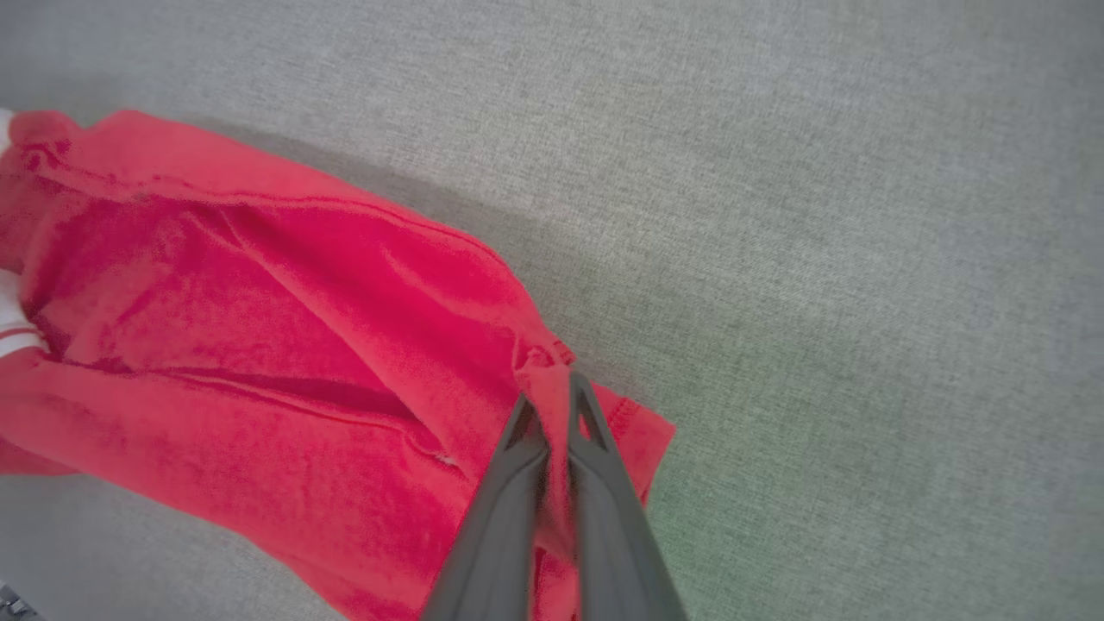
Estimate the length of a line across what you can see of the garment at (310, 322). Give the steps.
True size ~ 13.3 cm
Endpoints: (225, 525), (365, 192)
Apparent size = sqrt((365 - 225)**2 + (525 - 192)**2) = 361 px
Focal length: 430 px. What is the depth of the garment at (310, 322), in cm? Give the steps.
Distance = focal length * true size / apparent size = 430 * 13.3 / 361 = 15.8 cm
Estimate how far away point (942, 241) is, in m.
0.148
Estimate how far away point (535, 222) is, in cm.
17.6
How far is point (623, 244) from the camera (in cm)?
16.8
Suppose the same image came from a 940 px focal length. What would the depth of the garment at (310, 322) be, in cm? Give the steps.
Distance = focal length * true size / apparent size = 940 * 13.3 / 361 = 34.6 cm
